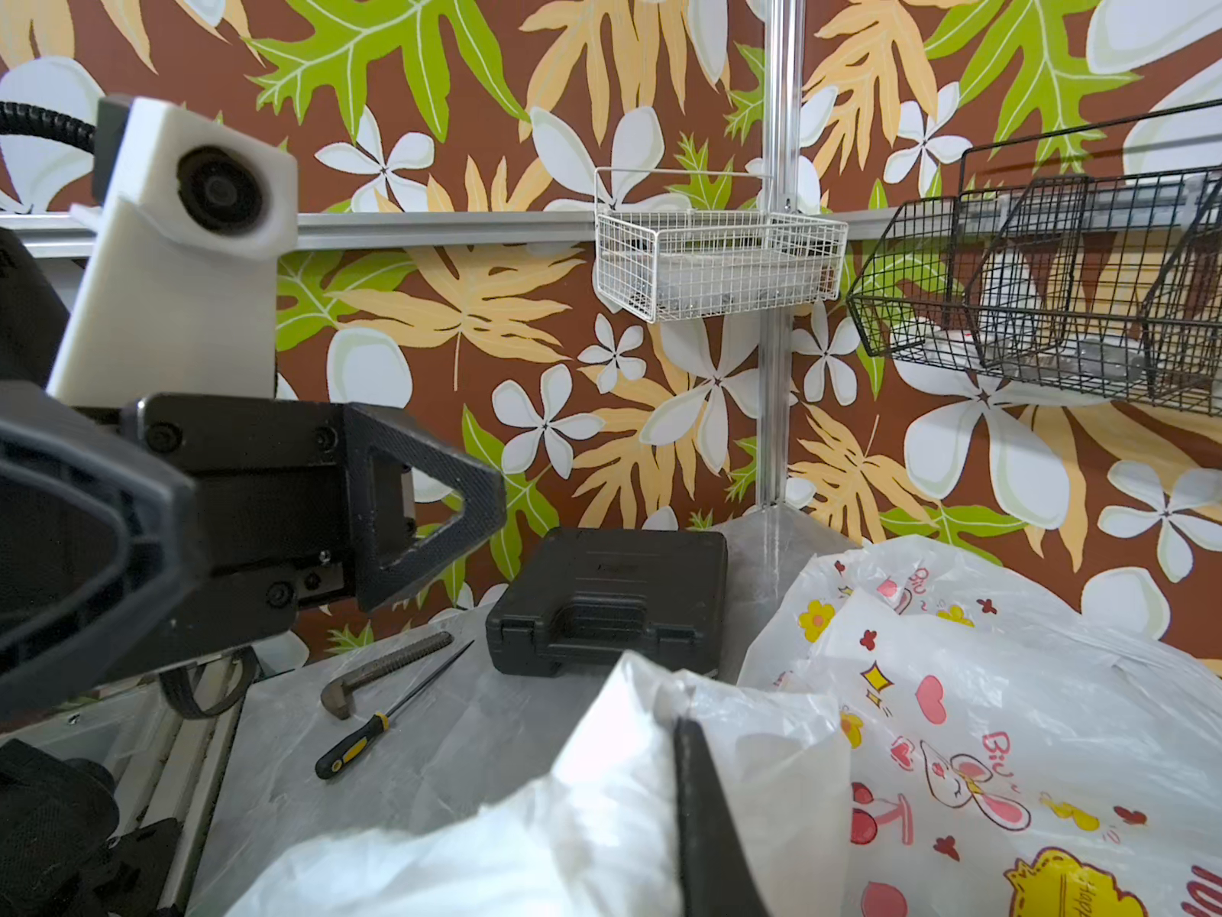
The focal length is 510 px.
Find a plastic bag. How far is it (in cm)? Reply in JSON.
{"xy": [1071, 778], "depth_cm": 30.4}
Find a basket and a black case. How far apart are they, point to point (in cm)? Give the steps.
Basket: at (680, 262), depth ~ 52.1 cm
Black case: at (613, 590), depth ~ 53.3 cm
Gap in the image plane ~ 32.0 cm
Depth gap = 53.3 - 52.1 = 1.2 cm
Distance = sqrt(gap in the image plane**2 + depth gap**2) = sqrt(32.0**2 + 1.2**2) = 32.0 cm
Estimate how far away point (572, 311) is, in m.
0.64
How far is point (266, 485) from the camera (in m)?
0.16
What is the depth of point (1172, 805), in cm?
28.0
